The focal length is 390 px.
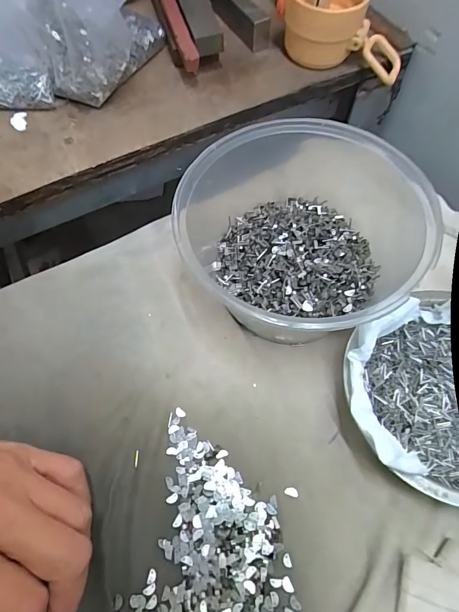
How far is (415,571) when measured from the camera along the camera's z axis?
18.1 centimetres

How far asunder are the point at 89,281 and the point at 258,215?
0.129 meters

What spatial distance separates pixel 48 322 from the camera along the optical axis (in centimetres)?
26.1

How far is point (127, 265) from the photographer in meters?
0.282

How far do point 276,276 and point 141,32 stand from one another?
24.8 centimetres

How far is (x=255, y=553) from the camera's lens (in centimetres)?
19.7

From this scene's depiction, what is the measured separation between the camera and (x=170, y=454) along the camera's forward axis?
223mm

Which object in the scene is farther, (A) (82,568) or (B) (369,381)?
(B) (369,381)

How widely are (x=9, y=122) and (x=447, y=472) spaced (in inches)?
15.46

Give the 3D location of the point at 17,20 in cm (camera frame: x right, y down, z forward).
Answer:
(-16.0, -21.5, 29.2)

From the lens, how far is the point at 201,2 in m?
0.318

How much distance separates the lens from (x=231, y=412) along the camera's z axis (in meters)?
0.233

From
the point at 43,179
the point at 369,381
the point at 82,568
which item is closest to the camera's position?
the point at 82,568

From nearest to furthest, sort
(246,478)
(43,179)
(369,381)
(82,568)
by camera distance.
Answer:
(82,568), (246,478), (369,381), (43,179)

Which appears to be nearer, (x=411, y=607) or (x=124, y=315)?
(x=411, y=607)

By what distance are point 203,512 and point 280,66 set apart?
0.350m

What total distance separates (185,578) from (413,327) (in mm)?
196

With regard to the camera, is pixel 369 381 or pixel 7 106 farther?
pixel 7 106

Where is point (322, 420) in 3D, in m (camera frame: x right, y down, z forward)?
(0.056, 0.069, 0.234)

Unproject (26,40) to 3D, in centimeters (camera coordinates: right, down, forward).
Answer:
(-15.7, -20.6, 30.0)

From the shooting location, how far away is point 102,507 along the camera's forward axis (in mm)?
208

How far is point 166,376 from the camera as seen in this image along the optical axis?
242 mm

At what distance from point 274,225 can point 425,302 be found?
108 mm
